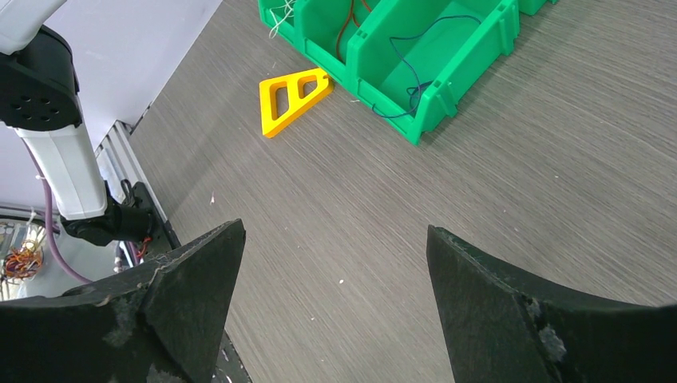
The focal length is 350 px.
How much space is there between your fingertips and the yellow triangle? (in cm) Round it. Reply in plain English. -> Something like 42 centimetres.
